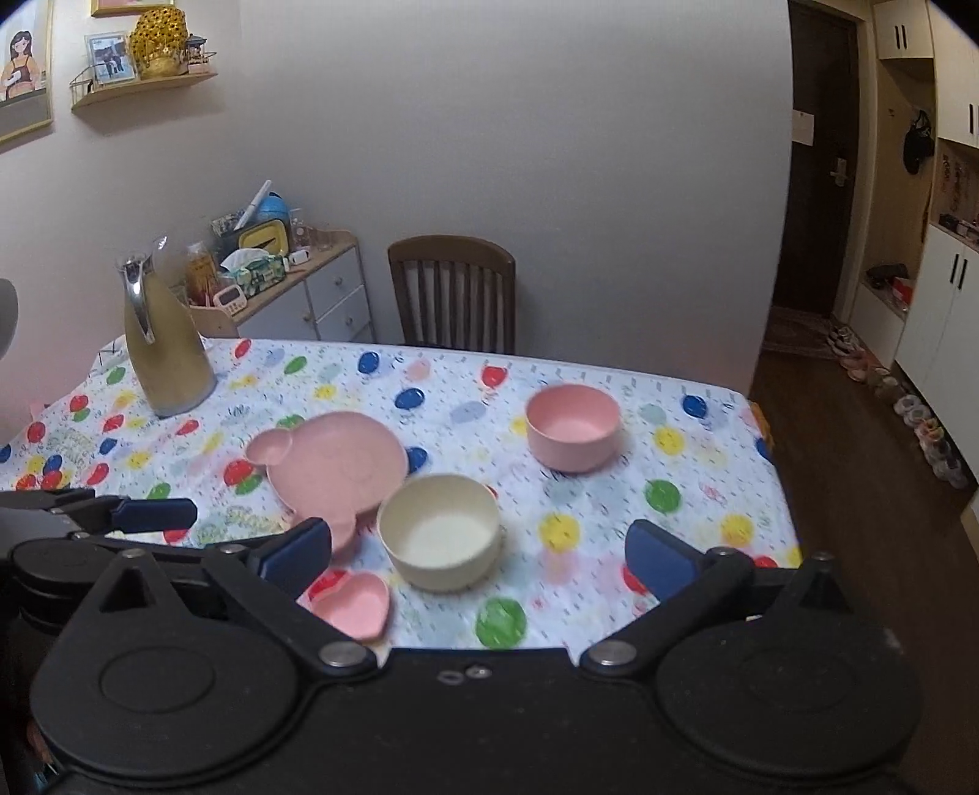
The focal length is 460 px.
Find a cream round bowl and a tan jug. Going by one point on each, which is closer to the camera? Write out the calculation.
Cream round bowl: pixel (440, 531), depth ≈ 44.4 cm
Tan jug: pixel (171, 366), depth ≈ 61.6 cm
Comparison: 44.4 < 61.6
Closer to the camera: cream round bowl
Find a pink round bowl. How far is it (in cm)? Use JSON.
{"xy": [573, 421], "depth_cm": 55.4}
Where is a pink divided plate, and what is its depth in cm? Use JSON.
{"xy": [335, 468], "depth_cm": 52.9}
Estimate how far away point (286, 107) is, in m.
1.079
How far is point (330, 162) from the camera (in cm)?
118.0
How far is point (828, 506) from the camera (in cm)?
123.9
